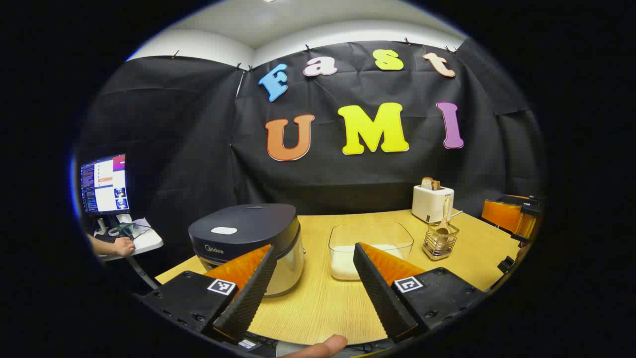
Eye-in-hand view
the surface at (222, 97) vs the surface at (367, 158) closest	the surface at (367, 158)
the surface at (198, 189) vs the surface at (388, 271) closest	the surface at (388, 271)
the surface at (384, 211) vs the surface at (225, 111) closest	the surface at (384, 211)
Euclidean distance the surface at (225, 111) to the surface at (367, 158)	99 cm
lens-to-surface at (199, 162) distance	76 cm
